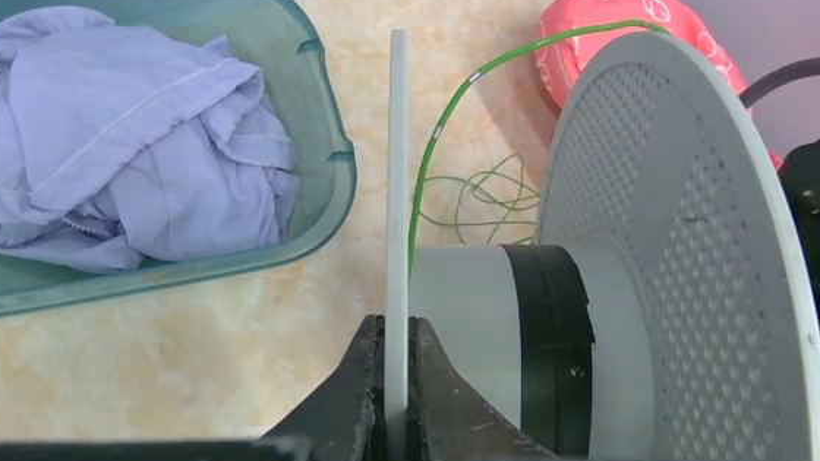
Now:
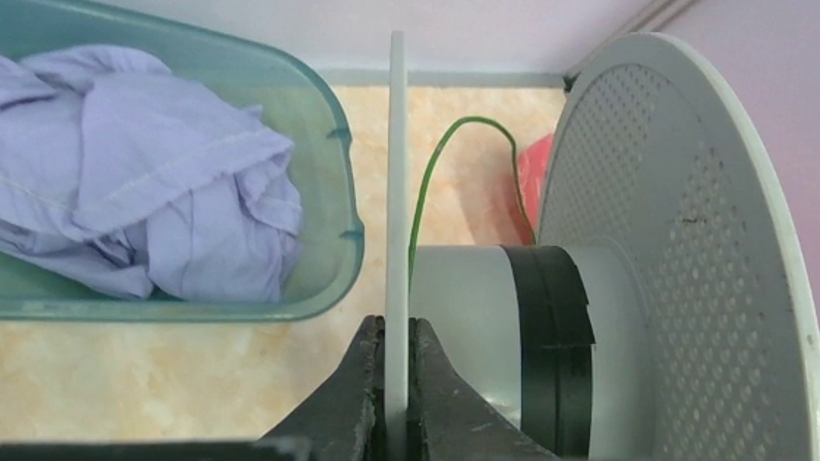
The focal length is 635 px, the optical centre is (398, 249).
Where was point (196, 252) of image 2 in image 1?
[173, 209]
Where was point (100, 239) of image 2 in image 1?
[68, 217]
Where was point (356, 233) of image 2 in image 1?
[347, 153]
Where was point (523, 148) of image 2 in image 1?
[542, 14]
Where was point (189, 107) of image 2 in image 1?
[133, 55]
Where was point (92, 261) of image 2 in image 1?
[71, 240]
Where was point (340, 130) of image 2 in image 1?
[310, 42]
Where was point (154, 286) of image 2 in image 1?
[139, 253]
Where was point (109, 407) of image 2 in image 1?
[123, 385]
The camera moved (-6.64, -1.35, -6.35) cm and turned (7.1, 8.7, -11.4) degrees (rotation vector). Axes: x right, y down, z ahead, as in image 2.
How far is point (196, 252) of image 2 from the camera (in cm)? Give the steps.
Match in image 1: (173, 209)
Lens distortion: small
Corrected for the turn = (173, 209) rotated by (-7.1, -8.7, 11.4) degrees = (65, 231)
Disparity in x = 65 − 196 = -131 px
Pixels from centre = 65 − 398 = -333 px
Depth = (focal length × move right − pixels from centre × move ahead) ÷ disparity = (635 × (-6.64) − (-333) × (-6.35)) ÷ (-131) = (-4216.4 − 2114.55) ÷ (-131) = -6330.95 ÷ (-131) = 48.3 cm
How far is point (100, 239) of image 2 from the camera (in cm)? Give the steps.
Match in image 1: (68, 217)
Lens distortion: small
Corrected for the turn = (68, 217) rotated by (-7.1, -8.7, 11.4) degrees = (-57, 215)
Disparity in x = -57 − 100 = -157 px
Pixels from centre = -57 − 398 = -455 px
Depth = (focal length × move right − pixels from centre × move ahead) ÷ disparity = (635 × (-6.64) − (-455) × (-6.35)) ÷ (-157) = (-4216.4 − 2889.25) ÷ (-157) = -7105.65 ÷ (-157) = 45.3 cm
